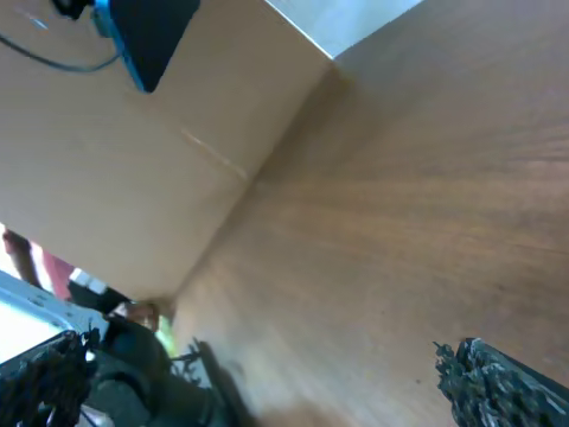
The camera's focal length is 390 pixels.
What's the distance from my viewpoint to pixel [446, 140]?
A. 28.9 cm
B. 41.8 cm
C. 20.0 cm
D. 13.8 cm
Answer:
B
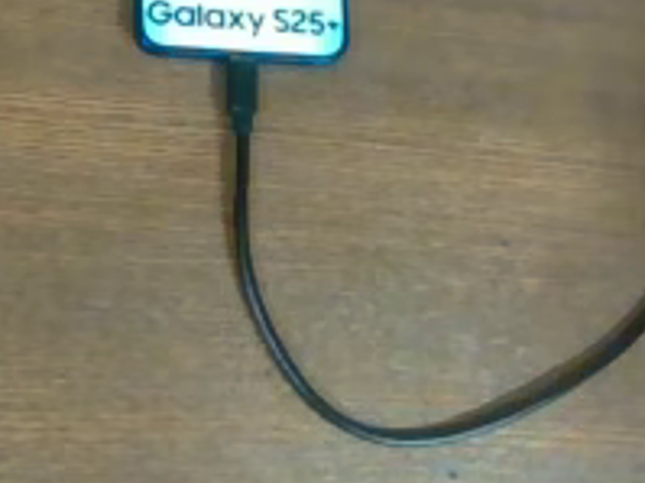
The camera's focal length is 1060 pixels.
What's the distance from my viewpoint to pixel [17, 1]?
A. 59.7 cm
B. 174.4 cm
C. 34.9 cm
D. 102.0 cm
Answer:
C
